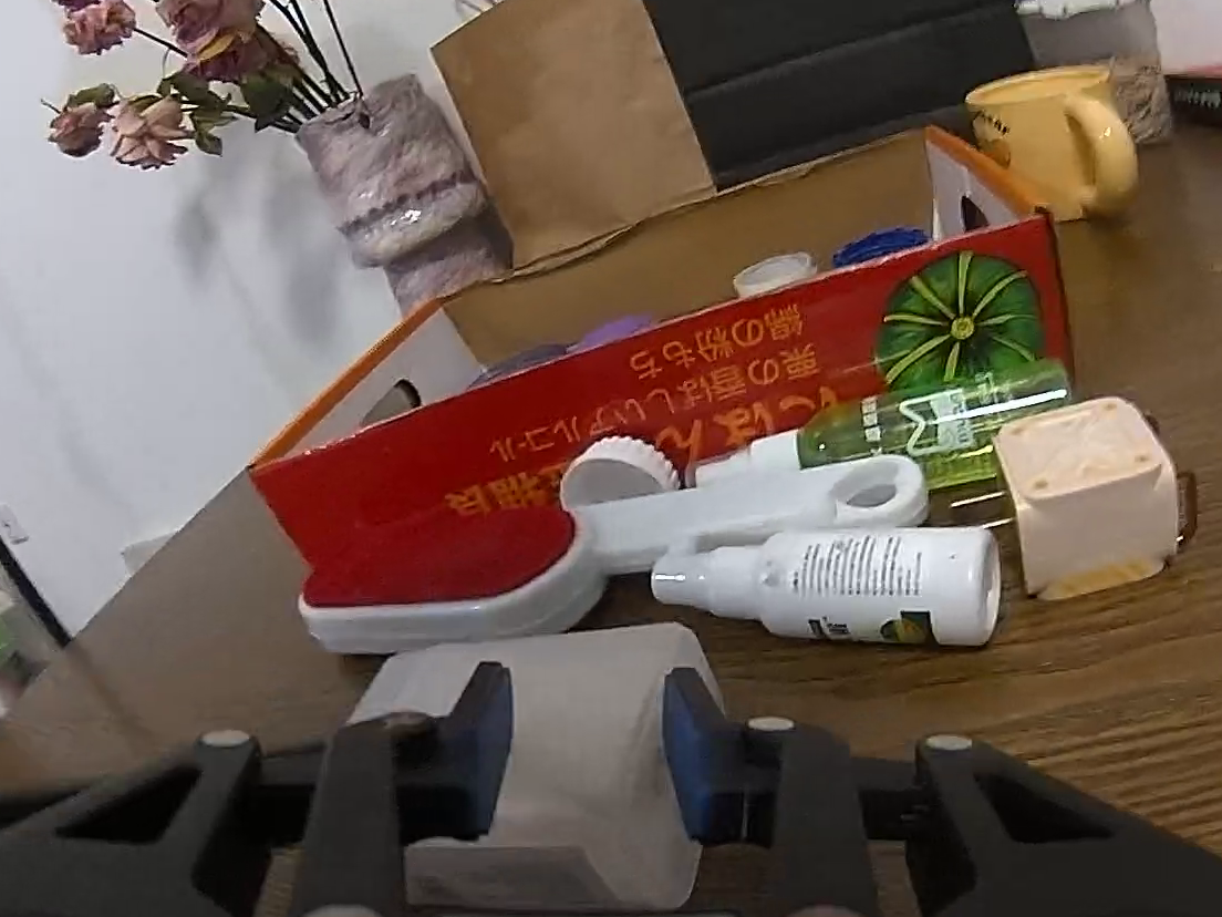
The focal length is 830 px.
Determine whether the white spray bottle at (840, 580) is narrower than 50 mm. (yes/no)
yes
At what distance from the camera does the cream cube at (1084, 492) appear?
approx. 170 mm
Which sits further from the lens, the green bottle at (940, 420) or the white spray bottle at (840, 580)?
the green bottle
